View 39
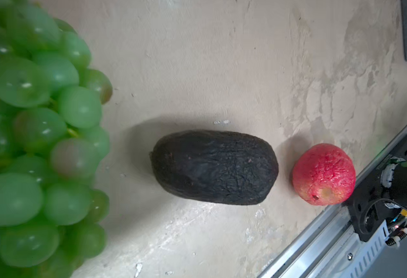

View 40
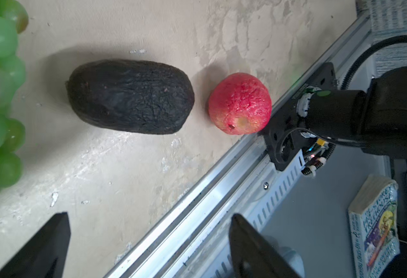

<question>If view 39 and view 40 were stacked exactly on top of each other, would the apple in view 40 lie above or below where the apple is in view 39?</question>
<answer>above</answer>
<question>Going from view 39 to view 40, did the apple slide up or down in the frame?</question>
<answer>up</answer>
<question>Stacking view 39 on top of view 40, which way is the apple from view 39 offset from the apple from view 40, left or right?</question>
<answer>right</answer>
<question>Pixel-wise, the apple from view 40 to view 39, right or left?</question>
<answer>right</answer>
